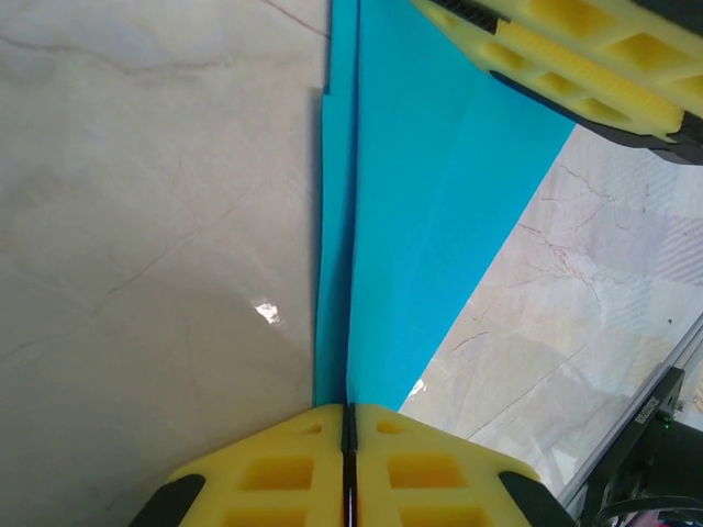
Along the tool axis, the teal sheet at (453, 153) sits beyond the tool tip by 3 centimeters.
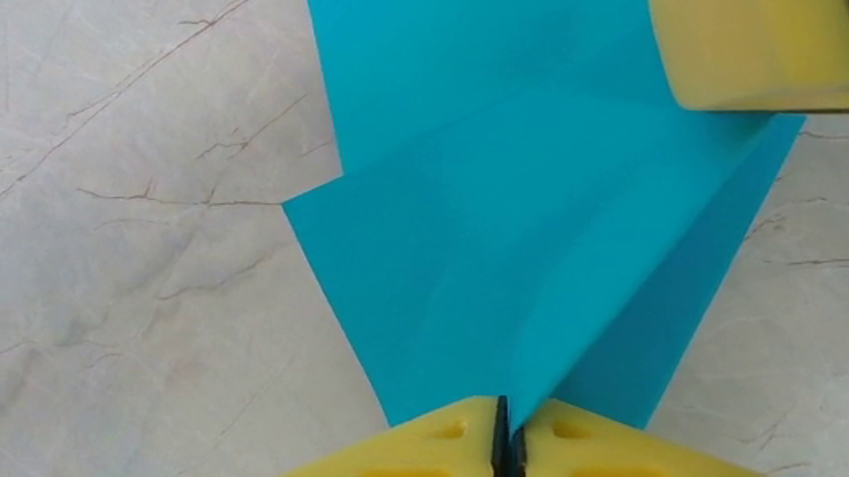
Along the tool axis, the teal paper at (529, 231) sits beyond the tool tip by 3 centimeters.
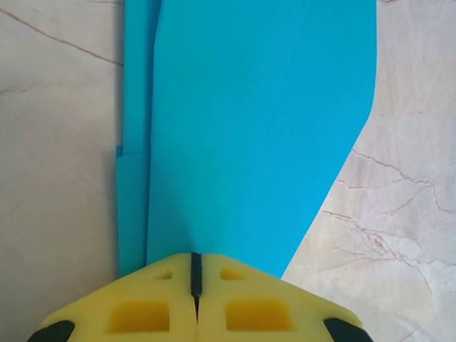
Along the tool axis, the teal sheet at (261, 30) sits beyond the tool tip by 3 centimeters.
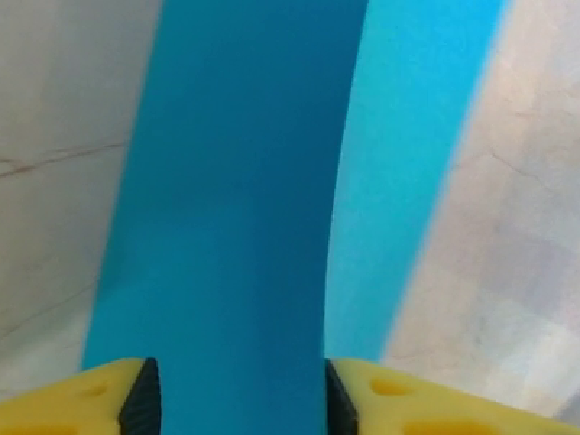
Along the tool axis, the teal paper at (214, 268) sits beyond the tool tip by 3 centimeters.
